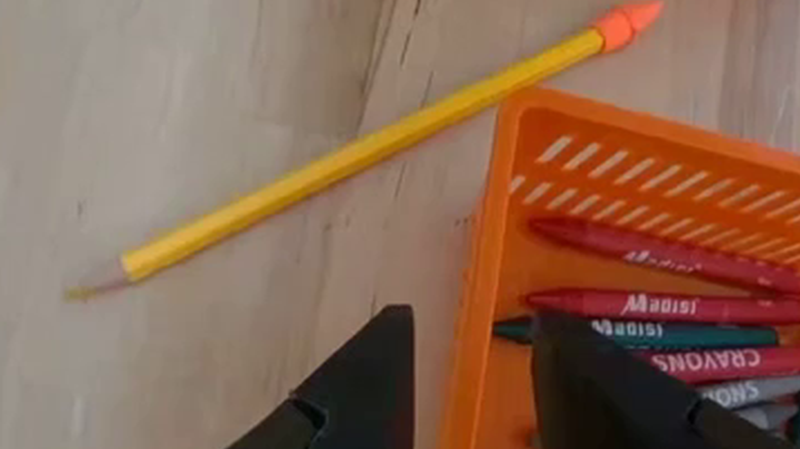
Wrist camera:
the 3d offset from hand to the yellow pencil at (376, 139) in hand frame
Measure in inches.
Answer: Travel 0.8 in left, 0.2 in up and 3.7 in forward.
